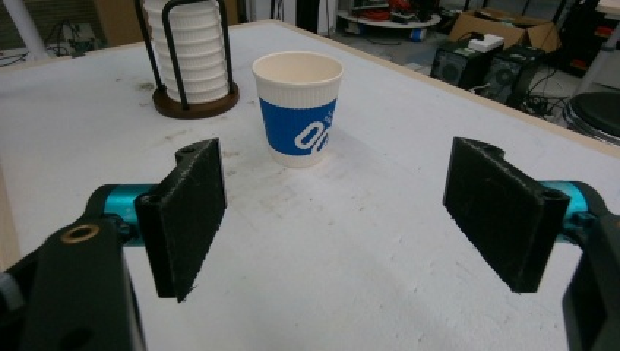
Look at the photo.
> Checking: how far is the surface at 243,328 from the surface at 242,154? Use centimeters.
~18.1 centimeters
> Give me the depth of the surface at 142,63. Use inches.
~20.0 inches
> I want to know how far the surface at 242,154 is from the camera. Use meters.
~0.329 meters
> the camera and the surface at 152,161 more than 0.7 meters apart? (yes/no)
no
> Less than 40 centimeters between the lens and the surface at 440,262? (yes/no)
yes
